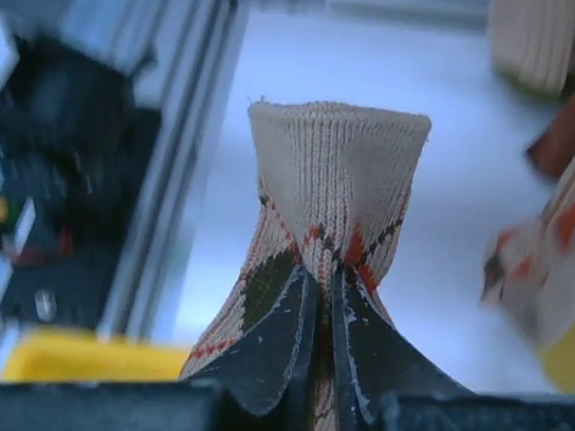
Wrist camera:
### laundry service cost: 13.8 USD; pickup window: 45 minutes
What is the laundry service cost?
13.8 USD

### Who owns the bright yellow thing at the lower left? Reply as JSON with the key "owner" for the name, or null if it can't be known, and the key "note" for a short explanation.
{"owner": null, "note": "The photo can't show who owns it."}

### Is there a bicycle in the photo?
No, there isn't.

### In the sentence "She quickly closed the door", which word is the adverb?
The adverb is "quickly".

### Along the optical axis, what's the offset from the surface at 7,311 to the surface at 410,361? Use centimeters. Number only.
-32.6

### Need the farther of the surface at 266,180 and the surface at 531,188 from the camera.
surface at 531,188

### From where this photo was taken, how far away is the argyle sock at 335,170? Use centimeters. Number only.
13.5

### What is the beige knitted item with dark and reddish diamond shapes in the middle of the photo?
A sock

